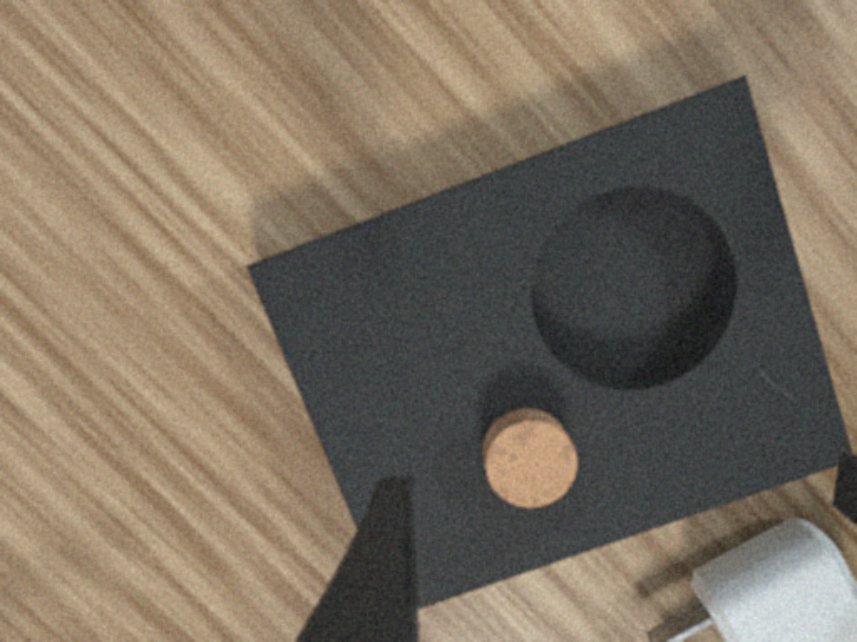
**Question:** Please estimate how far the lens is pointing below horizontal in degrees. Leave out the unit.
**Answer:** 80

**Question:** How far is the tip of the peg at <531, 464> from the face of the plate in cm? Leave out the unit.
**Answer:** 0.9

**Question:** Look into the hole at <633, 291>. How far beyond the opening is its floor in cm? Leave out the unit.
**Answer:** 0.9

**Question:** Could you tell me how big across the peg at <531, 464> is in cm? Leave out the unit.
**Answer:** 1.9

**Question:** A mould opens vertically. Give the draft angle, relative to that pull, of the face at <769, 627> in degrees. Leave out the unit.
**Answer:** 90

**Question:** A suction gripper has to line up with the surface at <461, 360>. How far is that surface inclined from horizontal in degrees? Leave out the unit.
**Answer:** 0

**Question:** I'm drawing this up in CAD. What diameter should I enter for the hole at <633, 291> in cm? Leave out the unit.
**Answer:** 4.5

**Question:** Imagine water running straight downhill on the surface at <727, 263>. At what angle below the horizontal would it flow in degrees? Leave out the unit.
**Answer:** 89

